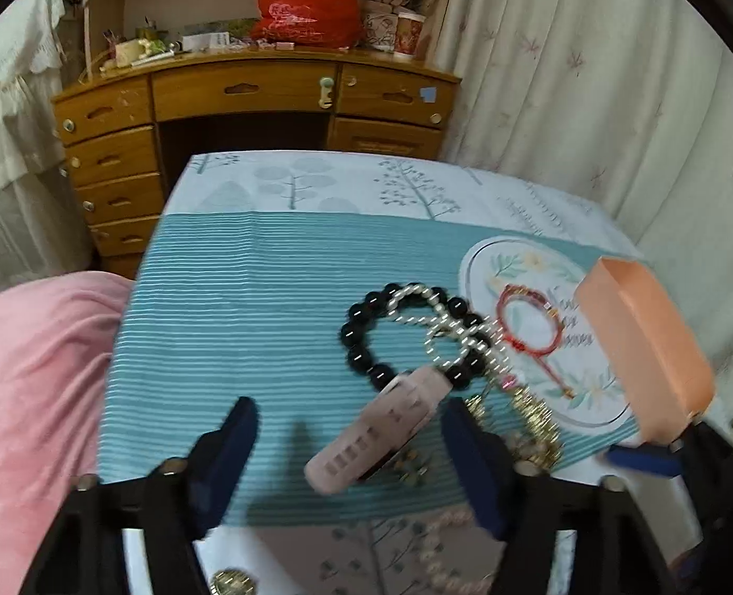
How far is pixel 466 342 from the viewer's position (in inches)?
7.37

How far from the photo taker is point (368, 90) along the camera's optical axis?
74.1 cm

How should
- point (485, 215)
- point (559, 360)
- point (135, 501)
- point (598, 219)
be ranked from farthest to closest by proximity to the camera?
point (598, 219) > point (485, 215) > point (559, 360) > point (135, 501)

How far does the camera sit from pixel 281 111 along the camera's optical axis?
738 millimetres

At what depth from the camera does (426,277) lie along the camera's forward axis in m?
0.238

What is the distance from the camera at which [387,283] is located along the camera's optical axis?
208mm

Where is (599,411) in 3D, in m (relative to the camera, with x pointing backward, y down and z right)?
(-0.186, 0.081, 0.177)

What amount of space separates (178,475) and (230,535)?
76mm

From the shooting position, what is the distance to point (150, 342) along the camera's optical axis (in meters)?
0.160

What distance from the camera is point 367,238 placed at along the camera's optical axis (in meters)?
0.255

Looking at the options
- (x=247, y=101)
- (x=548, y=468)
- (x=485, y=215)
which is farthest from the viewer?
(x=247, y=101)

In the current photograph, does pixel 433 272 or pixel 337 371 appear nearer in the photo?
pixel 337 371

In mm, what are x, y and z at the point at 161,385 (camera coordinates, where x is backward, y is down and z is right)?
(-146, 47, -111)

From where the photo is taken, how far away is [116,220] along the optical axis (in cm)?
81.1

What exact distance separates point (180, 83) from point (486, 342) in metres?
0.888

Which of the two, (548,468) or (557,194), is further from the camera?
(557,194)

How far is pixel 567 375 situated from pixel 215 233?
0.949ft

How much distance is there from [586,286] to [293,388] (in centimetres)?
26.3

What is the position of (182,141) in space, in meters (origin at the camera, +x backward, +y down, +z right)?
(-0.795, -0.493, -0.551)

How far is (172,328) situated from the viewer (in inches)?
6.68

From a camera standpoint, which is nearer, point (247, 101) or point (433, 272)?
point (433, 272)

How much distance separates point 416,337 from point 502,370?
0.062m

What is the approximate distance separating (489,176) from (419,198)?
0.529ft
